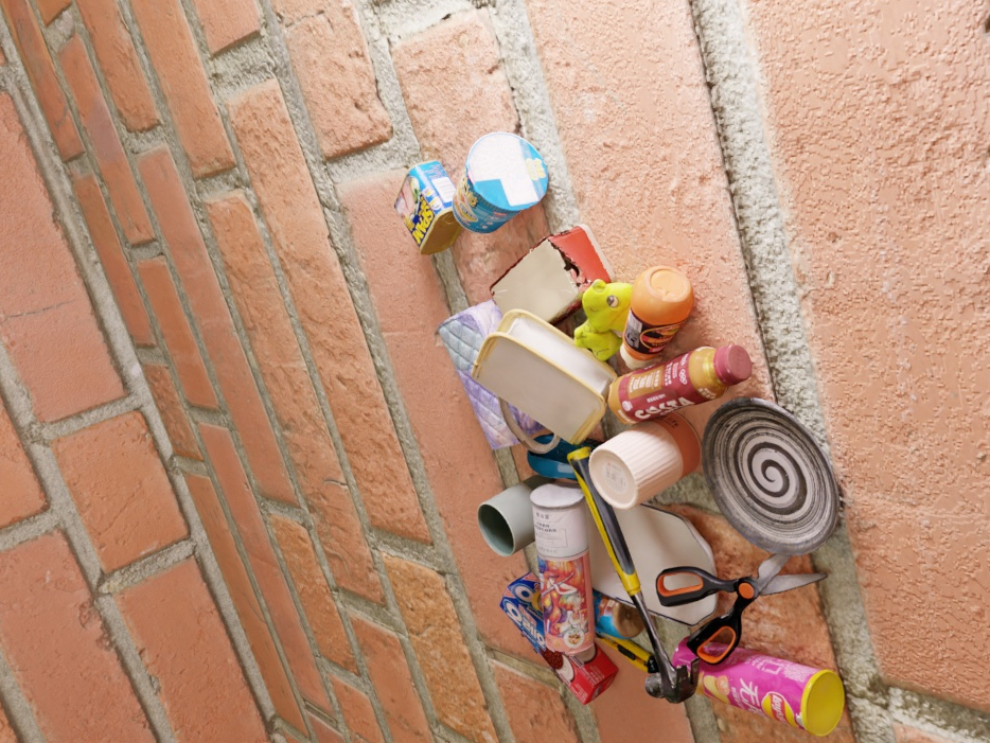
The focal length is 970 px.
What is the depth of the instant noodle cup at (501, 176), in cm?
116.0
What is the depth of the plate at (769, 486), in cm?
103.0
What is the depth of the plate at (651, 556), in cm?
123.6
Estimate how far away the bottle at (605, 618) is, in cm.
137.0
